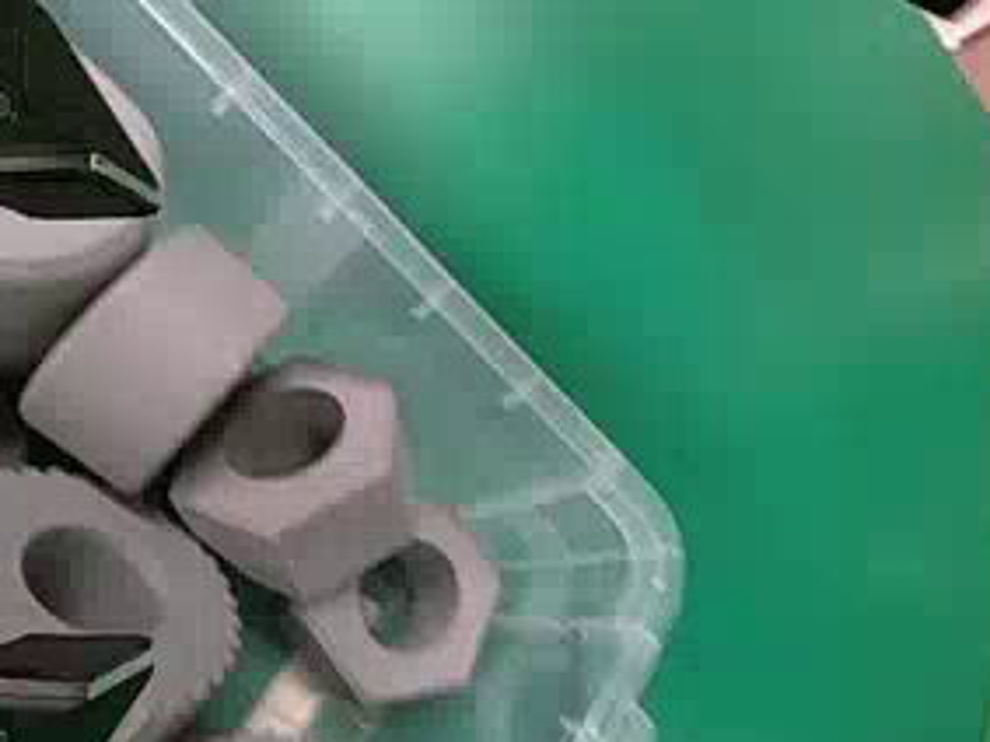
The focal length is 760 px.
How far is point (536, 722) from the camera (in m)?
0.291
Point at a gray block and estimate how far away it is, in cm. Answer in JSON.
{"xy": [141, 369], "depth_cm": 25.1}
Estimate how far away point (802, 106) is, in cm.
70.1
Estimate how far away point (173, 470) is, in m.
0.315
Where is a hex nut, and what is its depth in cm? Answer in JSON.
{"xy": [292, 481], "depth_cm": 28.1}
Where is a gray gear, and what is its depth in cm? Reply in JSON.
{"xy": [40, 558], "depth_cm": 25.9}
